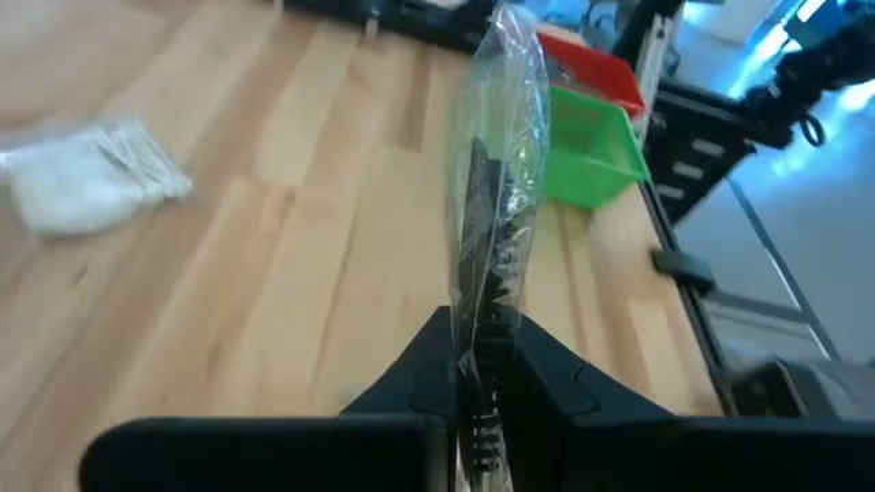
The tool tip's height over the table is 0.152 m.
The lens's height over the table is 0.241 m.
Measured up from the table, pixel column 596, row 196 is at 0.021 m.
